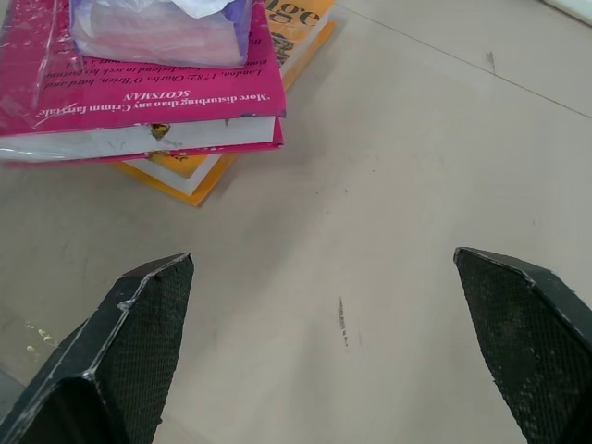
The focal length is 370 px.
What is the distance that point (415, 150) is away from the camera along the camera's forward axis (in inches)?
10.36

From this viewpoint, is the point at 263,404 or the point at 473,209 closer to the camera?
the point at 263,404

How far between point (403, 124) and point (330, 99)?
5.9cm

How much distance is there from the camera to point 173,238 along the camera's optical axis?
20.8cm

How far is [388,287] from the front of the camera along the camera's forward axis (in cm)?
21.0

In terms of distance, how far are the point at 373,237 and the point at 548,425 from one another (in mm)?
161

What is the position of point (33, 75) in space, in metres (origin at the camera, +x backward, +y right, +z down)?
(-0.197, -0.140, -0.080)

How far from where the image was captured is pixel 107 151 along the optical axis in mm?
196

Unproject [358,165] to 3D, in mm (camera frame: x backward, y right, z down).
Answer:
(-250, 47, -39)

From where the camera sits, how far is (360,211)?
0.232 meters

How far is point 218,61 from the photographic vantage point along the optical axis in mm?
204

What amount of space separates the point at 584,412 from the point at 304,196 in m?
0.185

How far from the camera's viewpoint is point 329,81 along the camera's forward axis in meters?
0.287

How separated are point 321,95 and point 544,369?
0.247 metres

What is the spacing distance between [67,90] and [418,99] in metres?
0.246

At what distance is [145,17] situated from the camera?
19.1 centimetres

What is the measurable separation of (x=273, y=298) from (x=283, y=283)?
1.0cm

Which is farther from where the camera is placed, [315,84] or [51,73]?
[315,84]

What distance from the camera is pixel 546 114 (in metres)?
0.305

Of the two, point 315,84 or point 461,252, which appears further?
point 315,84

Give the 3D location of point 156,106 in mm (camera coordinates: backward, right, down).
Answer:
(-189, -69, -60)

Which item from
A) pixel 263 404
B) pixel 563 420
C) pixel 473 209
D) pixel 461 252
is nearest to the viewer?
pixel 563 420

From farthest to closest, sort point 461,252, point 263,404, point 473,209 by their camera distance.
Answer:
point 473,209 → point 263,404 → point 461,252
